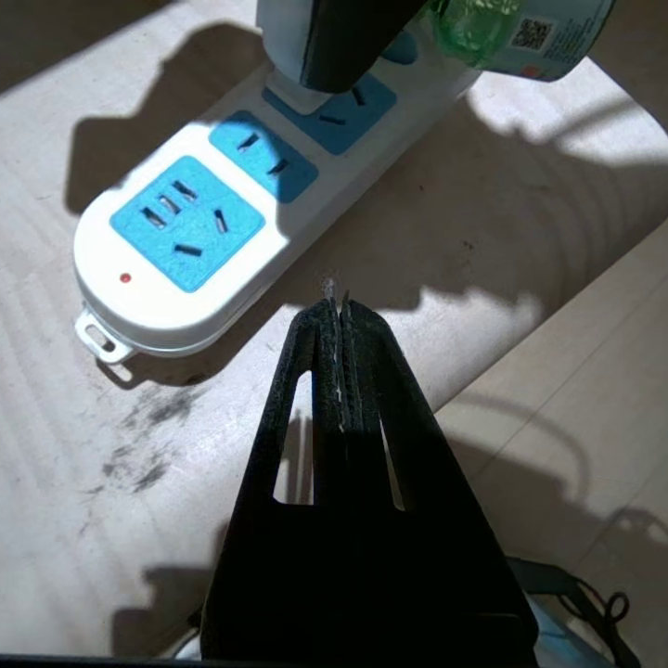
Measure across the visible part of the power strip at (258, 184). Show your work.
Physical size: about 5.1 cm
Edge pixels: (194, 120), (313, 240)
Size in pixels = sqrt((313 - 194)^2 + (240 - 120)^2) = 169 px
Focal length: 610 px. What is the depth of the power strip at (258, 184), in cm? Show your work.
Depth = focal length * physical size / size in pixels = 610 * 5.1 / 169 = 18.4 cm
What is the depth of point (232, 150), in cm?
18.1
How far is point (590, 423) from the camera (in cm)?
106.2
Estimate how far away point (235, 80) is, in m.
0.279
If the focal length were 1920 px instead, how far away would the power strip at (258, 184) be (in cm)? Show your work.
Depth = focal length * physical size / size in pixels = 1920 * 5.1 / 169 = 57.9 cm
